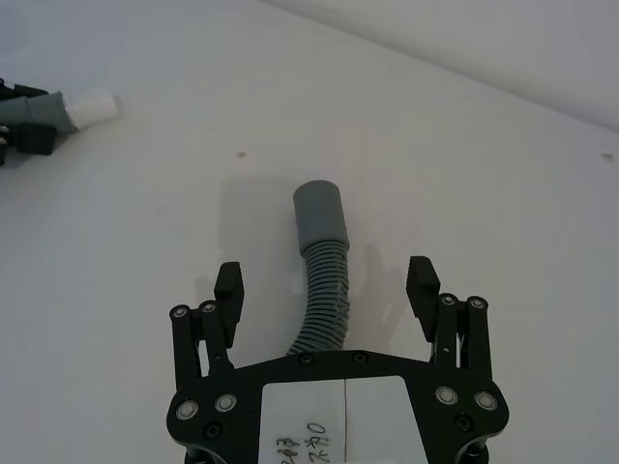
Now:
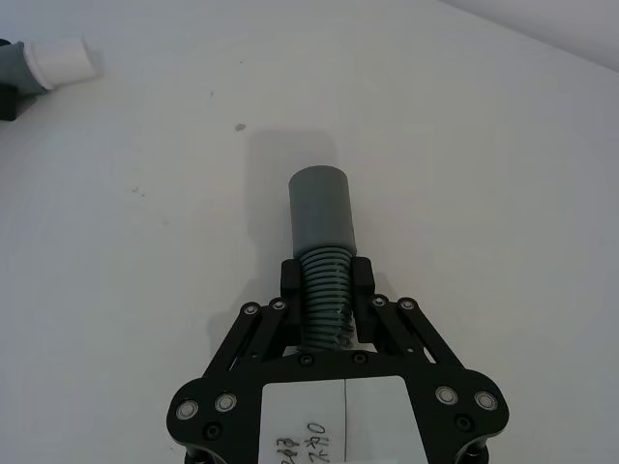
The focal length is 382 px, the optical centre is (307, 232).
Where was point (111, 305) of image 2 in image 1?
[150, 318]
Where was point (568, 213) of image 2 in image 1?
[506, 227]
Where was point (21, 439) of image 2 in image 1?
[81, 431]
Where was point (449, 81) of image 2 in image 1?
[409, 131]
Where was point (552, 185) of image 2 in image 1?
[493, 207]
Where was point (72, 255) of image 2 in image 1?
[113, 280]
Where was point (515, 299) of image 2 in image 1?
[472, 294]
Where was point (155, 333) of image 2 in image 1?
hidden
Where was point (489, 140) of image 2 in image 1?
[443, 175]
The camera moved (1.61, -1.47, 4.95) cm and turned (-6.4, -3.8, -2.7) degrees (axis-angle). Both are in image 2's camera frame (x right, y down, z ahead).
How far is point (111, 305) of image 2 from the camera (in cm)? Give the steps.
In image 1: (150, 318)
Lens distortion: small
With the camera's turn undone = (150, 318) rotated by (6.4, 3.8, 2.7) degrees = (179, 266)
Shift in x = 179 - 111 = 68 px
Pixels from centre = 179 - 307 = -128 px
Depth = (focal length * move right - pixels from centre * move ahead) / shift = (382 * 1.61 - (-128) * 4.95) / 68 = (615.02 - (-633.6)) / 68 = 1248.62 / 68 = 18.4 cm
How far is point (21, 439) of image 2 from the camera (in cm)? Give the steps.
In image 1: (81, 431)
Lens distortion: small
With the camera's turn undone = (81, 431) rotated by (6.4, 3.8, 2.7) degrees = (116, 364)
Shift in x = 116 - 21 = 95 px
Pixels from centre = 116 - 307 = -191 px
Depth = (focal length * move right - pixels from centre * move ahead) / shift = (382 * 1.61 - (-191) * 4.95) / 95 = (615.02 - (-945.45)) / 95 = 1560.47 / 95 = 16.4 cm
